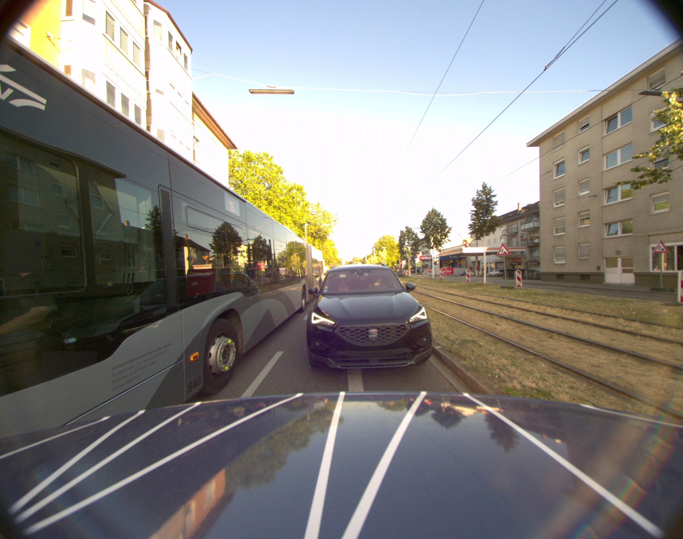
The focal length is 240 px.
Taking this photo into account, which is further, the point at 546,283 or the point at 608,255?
the point at 546,283

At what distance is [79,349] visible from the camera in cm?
170

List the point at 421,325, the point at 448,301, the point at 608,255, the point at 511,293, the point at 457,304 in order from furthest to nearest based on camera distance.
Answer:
the point at 608,255
the point at 511,293
the point at 448,301
the point at 457,304
the point at 421,325

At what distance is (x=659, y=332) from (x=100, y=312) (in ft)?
33.4

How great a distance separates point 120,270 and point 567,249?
30.0 meters

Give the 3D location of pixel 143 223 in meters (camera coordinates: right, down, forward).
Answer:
(-1.66, -0.41, 2.00)

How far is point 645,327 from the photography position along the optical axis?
6067mm

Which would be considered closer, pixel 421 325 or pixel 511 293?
pixel 421 325

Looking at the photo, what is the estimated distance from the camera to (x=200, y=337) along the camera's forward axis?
2.68 m

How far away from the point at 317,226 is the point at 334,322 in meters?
45.5

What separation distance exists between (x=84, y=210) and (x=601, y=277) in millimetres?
28364

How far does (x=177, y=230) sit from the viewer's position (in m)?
2.45

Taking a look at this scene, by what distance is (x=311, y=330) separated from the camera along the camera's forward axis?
10.8 ft

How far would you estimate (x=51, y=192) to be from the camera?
1.39m

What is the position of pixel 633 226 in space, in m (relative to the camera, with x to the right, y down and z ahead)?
(20.49, -3.18, 16.91)

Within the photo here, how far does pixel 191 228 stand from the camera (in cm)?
261

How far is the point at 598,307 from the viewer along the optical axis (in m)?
8.82

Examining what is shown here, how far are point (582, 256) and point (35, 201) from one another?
29.5 meters

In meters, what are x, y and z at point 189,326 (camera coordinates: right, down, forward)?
(-1.62, 0.57, 2.53)

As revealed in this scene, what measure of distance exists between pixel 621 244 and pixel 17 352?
27.8 metres

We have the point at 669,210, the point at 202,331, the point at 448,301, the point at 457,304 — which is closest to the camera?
the point at 202,331

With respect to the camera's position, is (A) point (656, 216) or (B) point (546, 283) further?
(B) point (546, 283)

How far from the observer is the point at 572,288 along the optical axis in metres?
18.3
